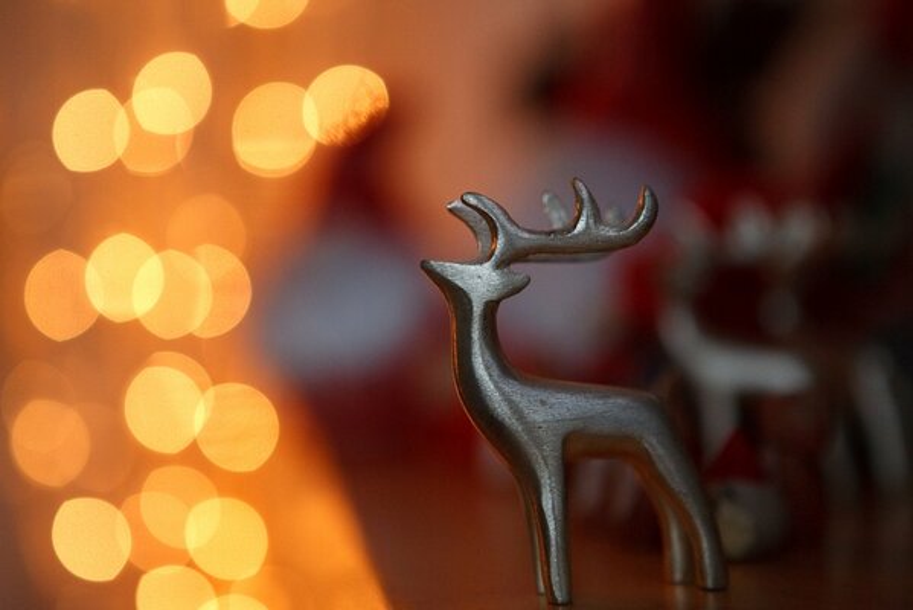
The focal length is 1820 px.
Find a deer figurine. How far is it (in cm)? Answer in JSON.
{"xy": [566, 404], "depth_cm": 41.6}
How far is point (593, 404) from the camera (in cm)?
41.9
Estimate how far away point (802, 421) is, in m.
0.55
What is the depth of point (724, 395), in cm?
55.3
